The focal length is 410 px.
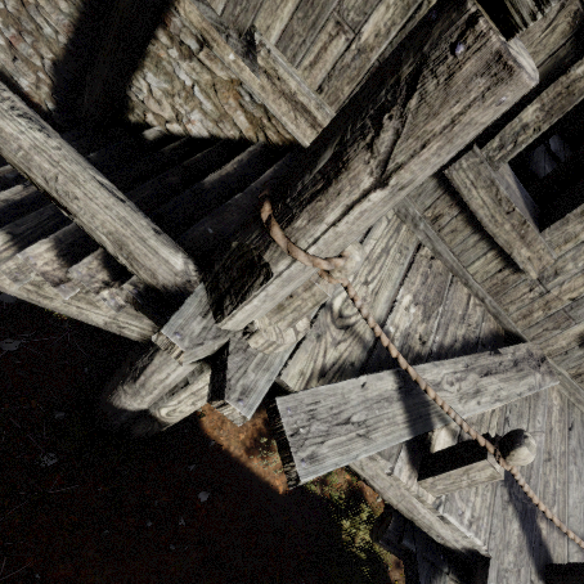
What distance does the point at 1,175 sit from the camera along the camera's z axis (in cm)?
357

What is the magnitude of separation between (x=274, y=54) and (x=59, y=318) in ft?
10.5

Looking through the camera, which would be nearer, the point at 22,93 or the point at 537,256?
the point at 537,256

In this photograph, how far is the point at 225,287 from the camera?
227 centimetres

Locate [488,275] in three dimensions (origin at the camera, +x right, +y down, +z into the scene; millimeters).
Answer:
(2000, -152, 4055)

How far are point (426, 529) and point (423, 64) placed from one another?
290 cm

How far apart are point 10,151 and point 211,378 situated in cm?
153

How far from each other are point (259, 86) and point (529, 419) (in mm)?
3967

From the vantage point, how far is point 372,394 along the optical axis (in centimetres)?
267

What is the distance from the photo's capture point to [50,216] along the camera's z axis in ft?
10.4

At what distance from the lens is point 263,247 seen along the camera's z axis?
195cm

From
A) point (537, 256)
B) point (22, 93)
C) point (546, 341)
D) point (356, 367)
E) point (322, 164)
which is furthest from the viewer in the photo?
point (22, 93)

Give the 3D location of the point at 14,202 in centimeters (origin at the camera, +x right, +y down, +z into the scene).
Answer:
(-203, -64, 327)

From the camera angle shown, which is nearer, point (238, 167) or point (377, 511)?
point (238, 167)

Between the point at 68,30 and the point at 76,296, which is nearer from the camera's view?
the point at 76,296

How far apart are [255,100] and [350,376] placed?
2.70m

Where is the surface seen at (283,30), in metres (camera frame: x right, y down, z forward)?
(-0.05, -2.11, 3.53)

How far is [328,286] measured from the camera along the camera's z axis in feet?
7.06

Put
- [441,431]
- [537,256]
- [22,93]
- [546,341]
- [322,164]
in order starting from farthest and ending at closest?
[22,93] > [546,341] > [537,256] > [441,431] > [322,164]

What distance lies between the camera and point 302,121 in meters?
3.82

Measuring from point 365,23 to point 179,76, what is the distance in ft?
5.93

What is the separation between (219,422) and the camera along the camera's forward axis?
4.67m

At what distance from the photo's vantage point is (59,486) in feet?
12.1
